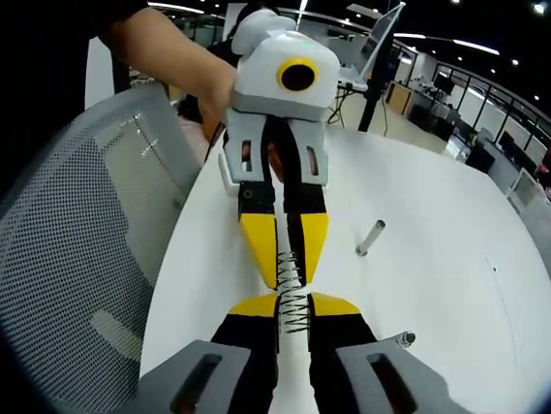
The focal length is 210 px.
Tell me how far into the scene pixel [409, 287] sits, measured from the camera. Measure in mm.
~209 millimetres
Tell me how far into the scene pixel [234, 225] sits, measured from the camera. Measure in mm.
~257 millimetres
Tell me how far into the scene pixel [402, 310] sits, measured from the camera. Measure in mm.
~186 millimetres
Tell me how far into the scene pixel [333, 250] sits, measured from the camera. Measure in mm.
~245 millimetres
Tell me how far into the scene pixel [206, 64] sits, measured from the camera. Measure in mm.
~181 millimetres
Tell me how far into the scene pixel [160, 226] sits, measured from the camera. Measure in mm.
~237 millimetres
